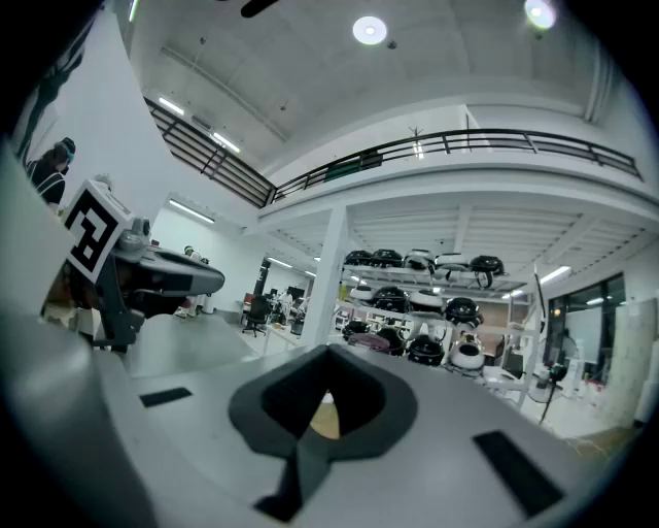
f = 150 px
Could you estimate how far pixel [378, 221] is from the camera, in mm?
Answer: 2527 millimetres.
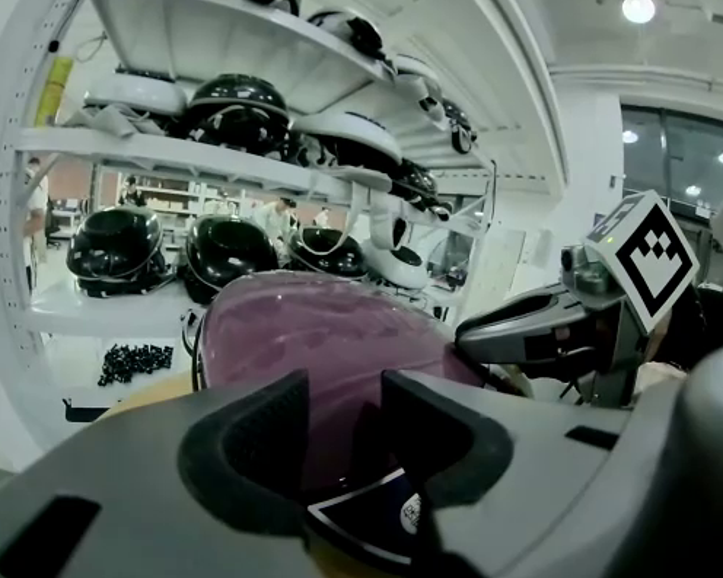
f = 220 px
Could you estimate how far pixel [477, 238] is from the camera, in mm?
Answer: 1227 millimetres.
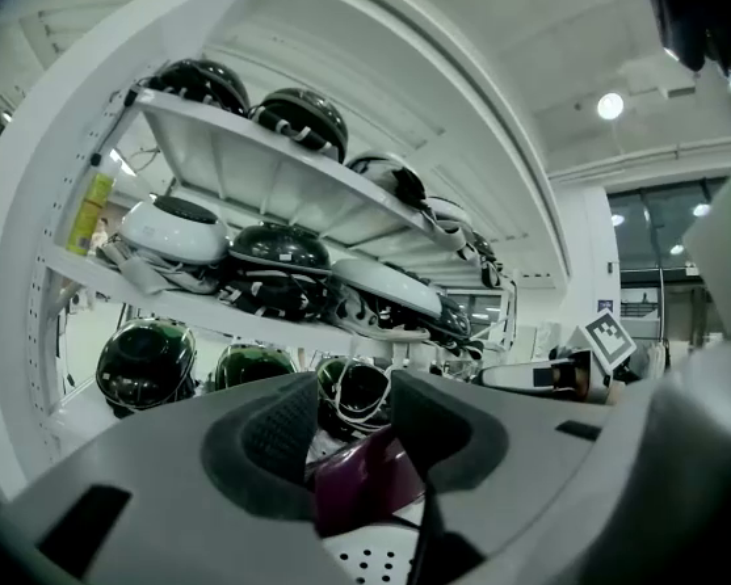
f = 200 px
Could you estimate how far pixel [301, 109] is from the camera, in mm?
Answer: 337 millimetres.
